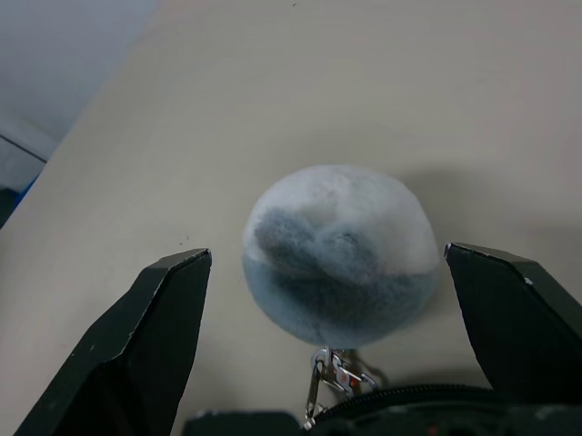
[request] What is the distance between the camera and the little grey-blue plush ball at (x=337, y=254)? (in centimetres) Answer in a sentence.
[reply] The little grey-blue plush ball at (x=337, y=254) sits 10.2cm from the camera.
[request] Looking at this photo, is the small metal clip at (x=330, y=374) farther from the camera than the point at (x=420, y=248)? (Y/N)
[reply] Y.
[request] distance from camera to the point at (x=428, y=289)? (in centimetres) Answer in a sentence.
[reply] The z-distance from the camera to the point at (x=428, y=289) is 11.4cm.
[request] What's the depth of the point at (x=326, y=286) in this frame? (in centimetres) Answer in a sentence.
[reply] The distance between the lens and the point at (x=326, y=286) is 10.6cm.
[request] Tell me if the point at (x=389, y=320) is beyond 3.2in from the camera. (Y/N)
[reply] Y.
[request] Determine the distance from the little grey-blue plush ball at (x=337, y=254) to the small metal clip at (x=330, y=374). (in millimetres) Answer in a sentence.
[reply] Between the little grey-blue plush ball at (x=337, y=254) and the small metal clip at (x=330, y=374), the distance is 68mm.
